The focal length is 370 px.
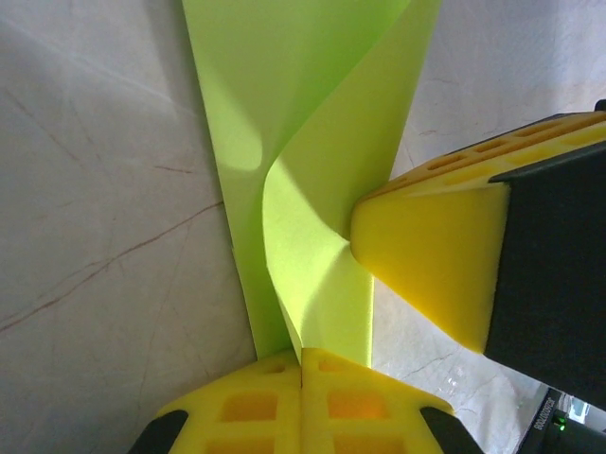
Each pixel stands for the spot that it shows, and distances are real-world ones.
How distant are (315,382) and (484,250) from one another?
41 millimetres

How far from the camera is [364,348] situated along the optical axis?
11.0 cm

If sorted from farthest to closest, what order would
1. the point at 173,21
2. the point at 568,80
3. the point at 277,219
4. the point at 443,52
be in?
1. the point at 568,80
2. the point at 443,52
3. the point at 277,219
4. the point at 173,21

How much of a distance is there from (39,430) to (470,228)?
0.080m

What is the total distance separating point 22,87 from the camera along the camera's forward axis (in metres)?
0.049

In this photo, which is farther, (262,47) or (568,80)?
(568,80)

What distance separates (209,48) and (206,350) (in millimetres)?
58

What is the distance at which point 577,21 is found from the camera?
234 millimetres

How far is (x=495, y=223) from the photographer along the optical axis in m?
0.067

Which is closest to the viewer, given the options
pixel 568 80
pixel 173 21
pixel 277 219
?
pixel 173 21

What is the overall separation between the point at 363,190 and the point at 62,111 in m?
0.066

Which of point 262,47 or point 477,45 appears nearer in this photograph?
point 262,47

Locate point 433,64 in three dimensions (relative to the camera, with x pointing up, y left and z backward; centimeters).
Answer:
(5.4, -4.4, -12.1)

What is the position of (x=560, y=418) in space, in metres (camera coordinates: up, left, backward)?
(-0.175, -0.241, -0.338)

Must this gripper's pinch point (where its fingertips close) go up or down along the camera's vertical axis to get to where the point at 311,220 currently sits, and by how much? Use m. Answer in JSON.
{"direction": "up", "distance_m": 0.037}

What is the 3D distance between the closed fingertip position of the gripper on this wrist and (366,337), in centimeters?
2.7

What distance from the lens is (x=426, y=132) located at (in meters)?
0.124

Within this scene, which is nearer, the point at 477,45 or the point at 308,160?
the point at 308,160

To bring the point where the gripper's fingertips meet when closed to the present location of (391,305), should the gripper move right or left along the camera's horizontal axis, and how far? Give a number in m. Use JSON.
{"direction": "right", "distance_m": 0.031}

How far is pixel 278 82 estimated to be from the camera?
7.7 cm

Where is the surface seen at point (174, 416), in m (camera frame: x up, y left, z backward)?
(-0.032, 0.021, -0.062)

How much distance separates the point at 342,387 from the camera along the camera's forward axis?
0.071 meters

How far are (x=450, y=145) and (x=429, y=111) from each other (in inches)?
0.80

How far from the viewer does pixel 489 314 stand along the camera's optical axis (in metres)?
0.072

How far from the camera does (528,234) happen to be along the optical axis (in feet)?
0.214

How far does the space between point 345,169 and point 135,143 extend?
48 millimetres

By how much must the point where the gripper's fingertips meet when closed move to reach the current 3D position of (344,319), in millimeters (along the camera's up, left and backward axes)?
(11, -12, -8)
